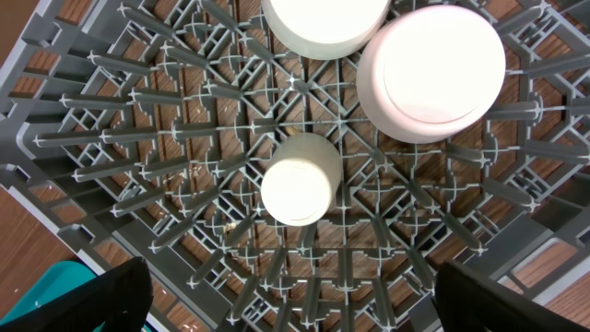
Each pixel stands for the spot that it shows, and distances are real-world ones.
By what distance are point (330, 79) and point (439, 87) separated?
0.13 meters

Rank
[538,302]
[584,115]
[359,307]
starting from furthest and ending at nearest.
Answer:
[359,307], [584,115], [538,302]

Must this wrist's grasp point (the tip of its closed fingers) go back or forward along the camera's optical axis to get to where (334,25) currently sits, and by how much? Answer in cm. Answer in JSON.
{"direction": "forward", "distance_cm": 14.1}

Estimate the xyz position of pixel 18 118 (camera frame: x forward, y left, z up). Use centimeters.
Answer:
(32.2, 29.7, 5.0)

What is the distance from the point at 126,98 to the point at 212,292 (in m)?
0.26

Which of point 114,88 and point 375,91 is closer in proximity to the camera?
point 375,91

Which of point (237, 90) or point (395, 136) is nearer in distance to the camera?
point (395, 136)

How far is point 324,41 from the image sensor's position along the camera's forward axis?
0.24m

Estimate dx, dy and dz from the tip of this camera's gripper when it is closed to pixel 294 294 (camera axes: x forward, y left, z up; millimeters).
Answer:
(275, -3, -126)

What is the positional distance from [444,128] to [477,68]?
4.9cm

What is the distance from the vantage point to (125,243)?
0.34m

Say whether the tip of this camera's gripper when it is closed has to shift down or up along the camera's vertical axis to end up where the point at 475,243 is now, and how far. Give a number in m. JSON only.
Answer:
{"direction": "down", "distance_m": 0.032}

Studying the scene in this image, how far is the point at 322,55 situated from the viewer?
27.5 centimetres

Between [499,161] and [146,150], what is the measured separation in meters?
0.41

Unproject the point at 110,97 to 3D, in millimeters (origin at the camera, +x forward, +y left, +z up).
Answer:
(338, 208, 77)

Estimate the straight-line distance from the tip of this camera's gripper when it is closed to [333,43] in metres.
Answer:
0.20

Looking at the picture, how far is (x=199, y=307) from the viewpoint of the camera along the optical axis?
336mm

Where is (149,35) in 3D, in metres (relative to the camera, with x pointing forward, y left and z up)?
(0.339, 0.163, 0.148)

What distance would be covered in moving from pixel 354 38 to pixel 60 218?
1.106ft

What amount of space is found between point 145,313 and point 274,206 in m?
0.15

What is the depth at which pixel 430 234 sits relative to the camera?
32.4 cm

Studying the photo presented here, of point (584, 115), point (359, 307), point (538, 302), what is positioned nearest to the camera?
point (538, 302)

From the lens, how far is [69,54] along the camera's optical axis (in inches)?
12.36

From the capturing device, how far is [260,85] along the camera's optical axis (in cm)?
33.7

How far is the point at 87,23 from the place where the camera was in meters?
0.30

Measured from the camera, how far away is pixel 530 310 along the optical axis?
0.06 metres
